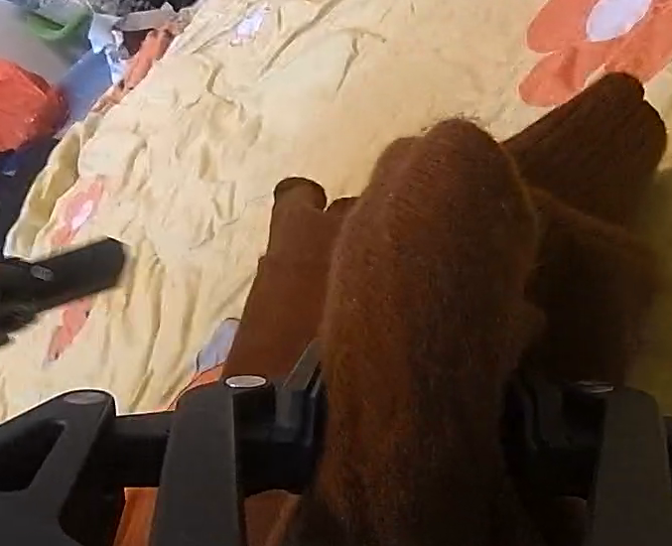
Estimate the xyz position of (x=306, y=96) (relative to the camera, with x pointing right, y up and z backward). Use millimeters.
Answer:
(-19, 108, -448)

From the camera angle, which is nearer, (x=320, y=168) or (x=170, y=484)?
(x=170, y=484)

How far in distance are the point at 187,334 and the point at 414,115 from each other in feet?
0.53

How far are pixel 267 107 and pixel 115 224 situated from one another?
0.18 meters

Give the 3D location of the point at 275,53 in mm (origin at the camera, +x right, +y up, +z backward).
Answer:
(-47, 161, -529)

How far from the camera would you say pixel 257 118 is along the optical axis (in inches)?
18.98

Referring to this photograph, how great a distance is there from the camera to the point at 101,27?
943 millimetres

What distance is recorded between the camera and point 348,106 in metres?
0.39

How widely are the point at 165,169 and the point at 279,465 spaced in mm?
486

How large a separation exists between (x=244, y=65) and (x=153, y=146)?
13.2 cm

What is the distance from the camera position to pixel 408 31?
391 millimetres

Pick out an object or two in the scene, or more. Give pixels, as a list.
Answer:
- brown knitted glove (456, 251)

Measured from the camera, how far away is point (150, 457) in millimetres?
91

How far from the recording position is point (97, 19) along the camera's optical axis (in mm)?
950

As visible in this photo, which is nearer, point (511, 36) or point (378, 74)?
point (511, 36)

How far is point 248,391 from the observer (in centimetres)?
9.6

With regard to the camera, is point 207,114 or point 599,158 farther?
point 207,114

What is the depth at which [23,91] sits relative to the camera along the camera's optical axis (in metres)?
1.53
